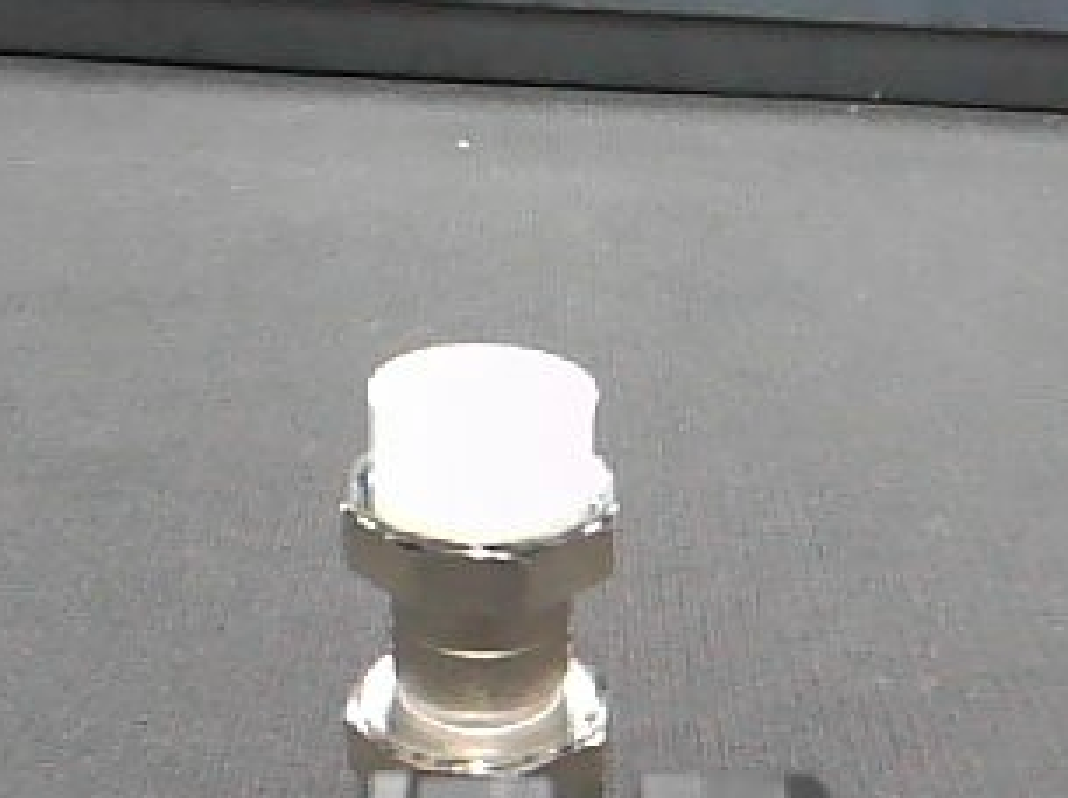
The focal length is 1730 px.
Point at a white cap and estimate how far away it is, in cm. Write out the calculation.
Location: (481, 428)
Edge pixels: (369, 444), (593, 444)
Size in pixels = 593 - 369 = 224 px
Real size ~ 3.6 cm
Distance = focal length * real size / size in pixels = 1730 * 3.6 / 224 = 27.8 cm
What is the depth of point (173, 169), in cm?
72.6
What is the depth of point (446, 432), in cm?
27.1
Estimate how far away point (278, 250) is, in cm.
64.8
